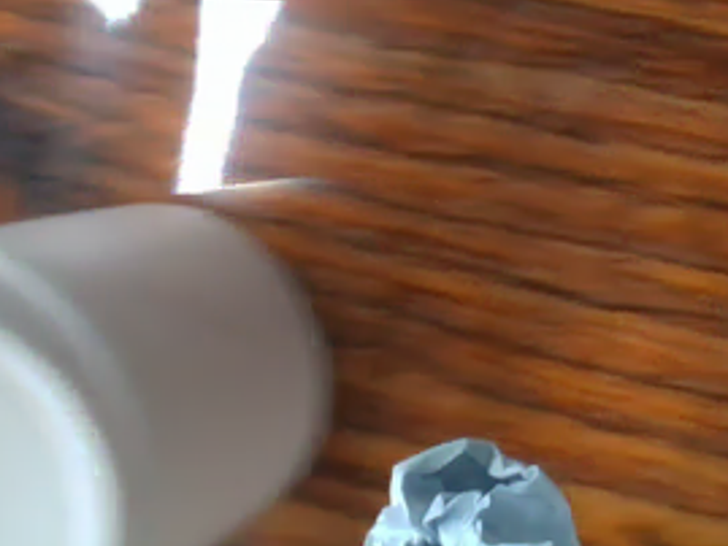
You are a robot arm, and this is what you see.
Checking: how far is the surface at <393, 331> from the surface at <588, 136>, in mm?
Measured in 3D, the distance from the surface at <393, 331> to the surface at <588, 136> is 104 millimetres.
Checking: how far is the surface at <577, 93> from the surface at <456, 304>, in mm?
Measured in 3D, the distance from the surface at <577, 93> to the surface at <456, 304> is 89 millimetres.
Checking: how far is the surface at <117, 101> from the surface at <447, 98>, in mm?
Measured in 3D, the distance from the surface at <117, 101> to the surface at <447, 98> is 135 millimetres.
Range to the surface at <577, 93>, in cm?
The depth of the surface at <577, 93> is 41.5 centimetres.
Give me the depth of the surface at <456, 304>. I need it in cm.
From where the picture was taken, the surface at <456, 304> is about 44.6 centimetres away.
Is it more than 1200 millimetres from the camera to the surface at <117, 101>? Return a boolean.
False
